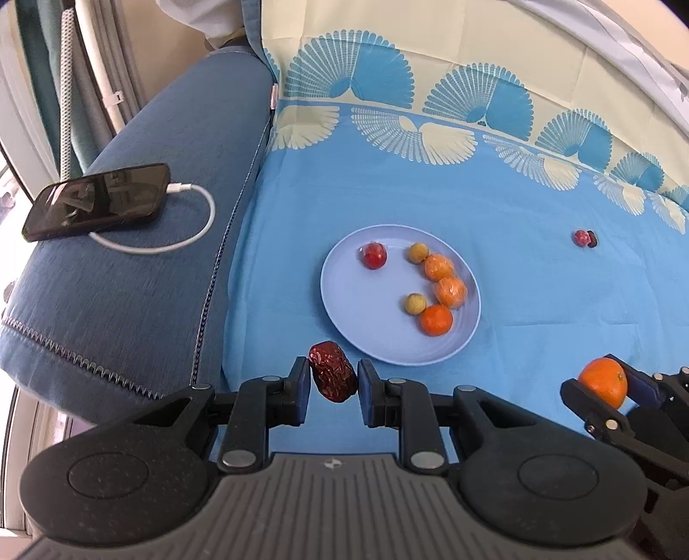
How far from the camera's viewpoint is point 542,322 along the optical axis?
38.1cm

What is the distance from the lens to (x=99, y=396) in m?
0.176

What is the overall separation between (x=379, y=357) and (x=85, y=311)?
0.282 metres

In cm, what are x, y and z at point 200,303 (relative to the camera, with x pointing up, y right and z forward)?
(-1.6, -13.9, 30.7)

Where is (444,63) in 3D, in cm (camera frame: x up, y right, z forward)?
(46.2, 22.3, 51.0)

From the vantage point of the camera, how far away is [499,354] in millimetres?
352

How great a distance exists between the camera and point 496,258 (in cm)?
44.0

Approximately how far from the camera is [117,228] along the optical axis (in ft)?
0.749

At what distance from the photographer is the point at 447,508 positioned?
0.045 m

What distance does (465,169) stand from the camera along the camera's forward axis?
0.553 m

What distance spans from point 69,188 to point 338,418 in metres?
0.370

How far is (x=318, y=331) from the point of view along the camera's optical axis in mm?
359

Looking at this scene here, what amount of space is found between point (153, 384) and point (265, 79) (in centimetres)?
55.5

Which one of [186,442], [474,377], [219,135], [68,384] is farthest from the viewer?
[219,135]

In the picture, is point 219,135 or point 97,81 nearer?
point 219,135

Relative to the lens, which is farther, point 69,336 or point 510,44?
point 510,44

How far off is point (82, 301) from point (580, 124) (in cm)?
98.2
